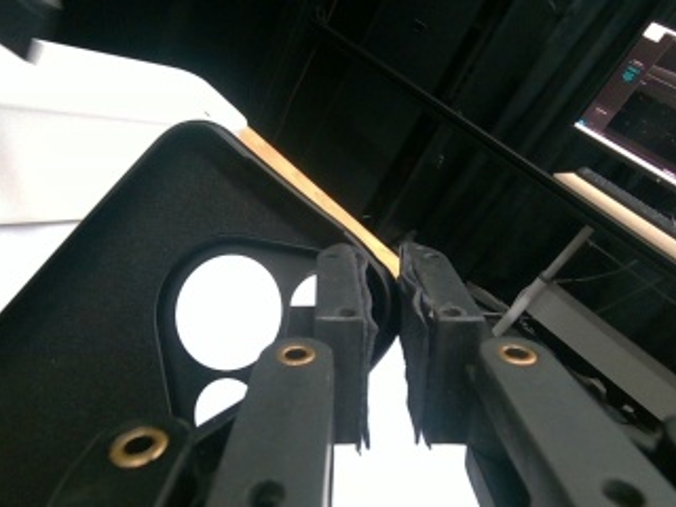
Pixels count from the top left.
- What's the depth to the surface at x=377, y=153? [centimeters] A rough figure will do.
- The z-distance from the camera to the surface at x=377, y=153 is 160 cm.
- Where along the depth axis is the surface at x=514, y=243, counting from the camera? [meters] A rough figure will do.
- The surface at x=514, y=243 appears at a camera distance of 2.03 m.
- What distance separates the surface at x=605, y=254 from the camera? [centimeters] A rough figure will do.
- The surface at x=605, y=254 appears at a camera distance of 163 cm.
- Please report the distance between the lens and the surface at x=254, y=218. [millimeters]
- In this image, the depth of the surface at x=254, y=218 is roughly 98 mm.
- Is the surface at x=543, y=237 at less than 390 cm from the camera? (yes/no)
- yes
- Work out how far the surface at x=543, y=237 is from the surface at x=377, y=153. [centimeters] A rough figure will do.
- The Euclidean distance from the surface at x=543, y=237 to the surface at x=377, y=153 measures 86 cm.
